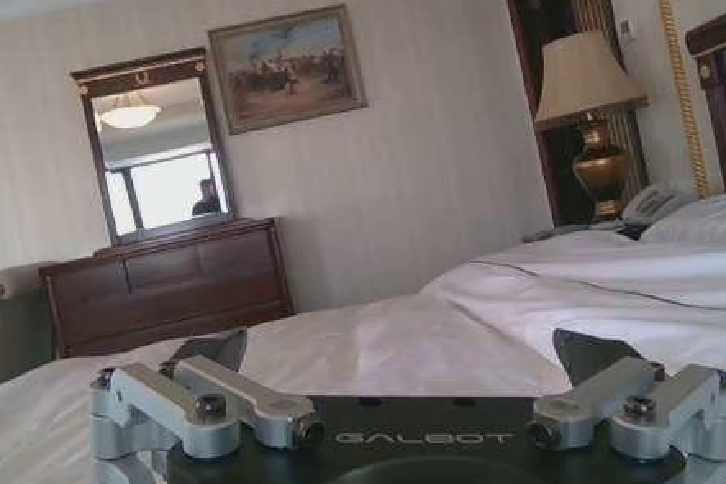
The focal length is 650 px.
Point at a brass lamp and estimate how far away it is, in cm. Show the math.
Location: (587, 86)
Edge pixels: (549, 43), (627, 170)
Span in the image = sqrt((627 - 549)**2 + (170 - 43)**2) = 149 px
True span ~ 56.6 cm
Distance = focal length * true span / span in the image = 650 * 56.6 / 149 = 246.9 cm
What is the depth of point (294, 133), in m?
3.624
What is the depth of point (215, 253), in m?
3.112
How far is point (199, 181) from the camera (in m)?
3.543
